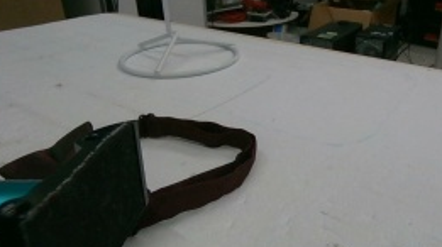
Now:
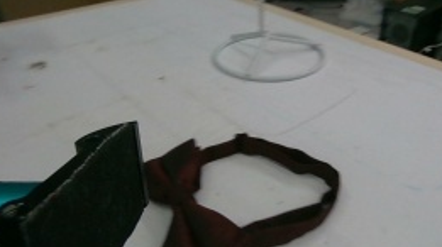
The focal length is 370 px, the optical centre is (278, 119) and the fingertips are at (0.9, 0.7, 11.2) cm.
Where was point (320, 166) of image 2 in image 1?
[235, 133]
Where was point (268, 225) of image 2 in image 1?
[176, 187]
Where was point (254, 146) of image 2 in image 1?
[163, 127]
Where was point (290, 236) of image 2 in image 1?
[204, 200]
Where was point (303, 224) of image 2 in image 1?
[218, 181]
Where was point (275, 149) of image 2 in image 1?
[185, 125]
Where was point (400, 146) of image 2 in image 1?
[318, 113]
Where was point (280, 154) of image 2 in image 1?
[190, 129]
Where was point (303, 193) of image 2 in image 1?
[218, 160]
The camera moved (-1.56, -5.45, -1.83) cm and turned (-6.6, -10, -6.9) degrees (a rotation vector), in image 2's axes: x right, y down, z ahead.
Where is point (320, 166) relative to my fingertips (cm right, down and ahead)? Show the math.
Same point in image 1: (235, 133)
Lens distortion: small
With the camera's turn undone = (235, 133) rotated by (6.6, 10, 6.9) degrees = (301, 89)
Disparity in y = 89 - 166 = -77 px
Pixels from centre = 89 - 119 = -30 px
Depth = (focal length * move down - pixels from centre * move ahead) / disparity = (370 * (-5.45) - (-30) * (-1.83)) / (-77) = (-2016.5 - 54.9) / (-77) = -2071.4 / (-77) = 26.9 cm
Right of the camera = (x - centre x) * depth / focal length = (320 - 278) * 26.9 / 370 = 3.1 cm
Down from the camera = (y - centre y) * depth / focal length = (166 - 119) * 26.9 / 370 = 3.4 cm
From the fingertips = (right, down, depth) - fingertips = (3.1, 3.4, 26.9) - (0.9, 0.7, 11.2) = (2.2, 2.7, 15.7) cm
Between the fingers? no
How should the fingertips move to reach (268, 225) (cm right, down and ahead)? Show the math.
Same point in image 1: (176, 187)
Lens distortion: small
With the camera's turn undone = (176, 187) rotated by (6.6, 10, 6.9) degrees = (239, 134)
Disparity in y = 134 - 225 = -91 px
Pixels from centre = 134 - 119 = 15 px
Depth = (focal length * move down - pixels from centre * move ahead) / disparity = (370 * (-5.45) - 15 * (-1.83)) / (-91) = (-2016.5 - (-27.45)) / (-91) = -1989.05 / (-91) = 21.9 cm
Right of the camera = (x - centre x) * depth / focal length = (268 - 278) * 21.9 / 370 = -0.6 cm
Down from the camera = (y - centre y) * depth / focal length = (225 - 119) * 21.9 / 370 = 6.3 cm
From the fingertips = (right, down, depth) - fingertips = (-0.6, 6.3, 21.9) - (0.9, 0.7, 11.2) = (-1.5, 5.6, 10.7) cm
Between the fingers? no
